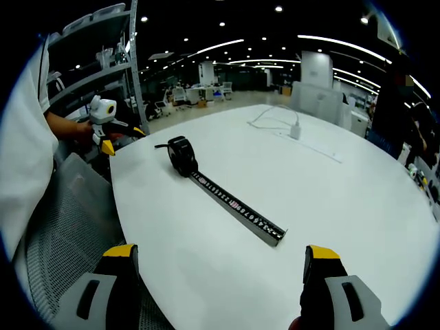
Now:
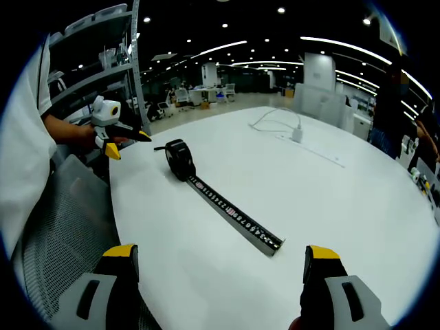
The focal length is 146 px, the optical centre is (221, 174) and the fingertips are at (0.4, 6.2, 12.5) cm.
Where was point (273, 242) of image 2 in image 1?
[276, 232]
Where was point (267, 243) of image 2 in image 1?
[270, 233]
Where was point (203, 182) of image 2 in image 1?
[206, 177]
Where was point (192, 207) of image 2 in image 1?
[195, 202]
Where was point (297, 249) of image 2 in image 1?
[298, 240]
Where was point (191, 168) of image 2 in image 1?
[193, 164]
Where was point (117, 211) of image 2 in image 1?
[119, 208]
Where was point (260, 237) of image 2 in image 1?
[263, 228]
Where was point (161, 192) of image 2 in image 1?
[162, 188]
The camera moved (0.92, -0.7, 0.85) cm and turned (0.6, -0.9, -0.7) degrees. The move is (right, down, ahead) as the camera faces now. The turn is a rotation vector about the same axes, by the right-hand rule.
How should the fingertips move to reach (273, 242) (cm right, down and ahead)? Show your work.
Same point in image 1: (276, 232)
Lens distortion: too large to triangulate
Depth by eye ≈ 18.5 cm
Right of the camera ≈ 7.5 cm
Down from the camera ≈ 9.7 cm
From the fingertips = (right, down, depth) - fingertips = (7.5, 9.7, 18.5) - (0.4, 6.2, 12.5) = (7.1, 3.5, 6.0) cm
Between the fingers? no
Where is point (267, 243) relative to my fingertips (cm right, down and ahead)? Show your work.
Same point in image 1: (270, 233)
Lens distortion: too large to triangulate
Depth by eye ≈ 18.6 cm
Right of the camera ≈ 6.7 cm
Down from the camera ≈ 9.8 cm
From the fingertips = (right, down, depth) - fingertips = (6.7, 9.8, 18.6) - (0.4, 6.2, 12.5) = (6.3, 3.6, 6.1) cm
Between the fingers? no
